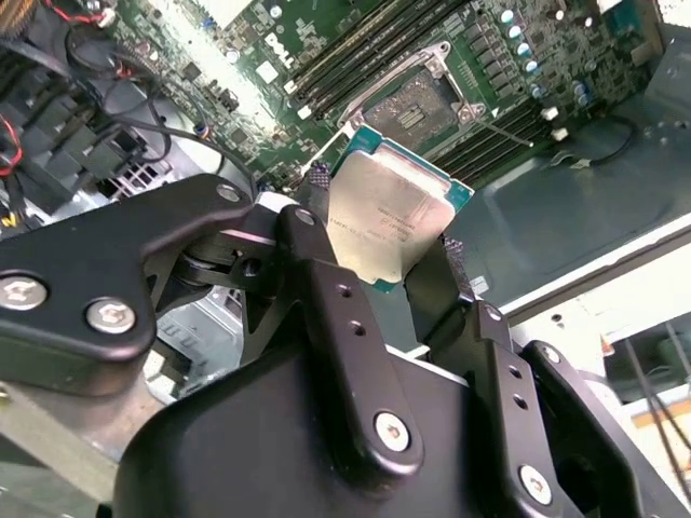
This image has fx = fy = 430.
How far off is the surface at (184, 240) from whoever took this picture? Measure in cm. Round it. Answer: 9 centimetres
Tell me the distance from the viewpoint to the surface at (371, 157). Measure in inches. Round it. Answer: 5 inches
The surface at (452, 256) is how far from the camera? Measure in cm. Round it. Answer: 14 centimetres
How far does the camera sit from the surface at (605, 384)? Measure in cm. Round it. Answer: 40 centimetres
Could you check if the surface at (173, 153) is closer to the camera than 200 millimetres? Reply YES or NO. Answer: NO
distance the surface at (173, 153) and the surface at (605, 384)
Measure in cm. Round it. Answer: 45 centimetres
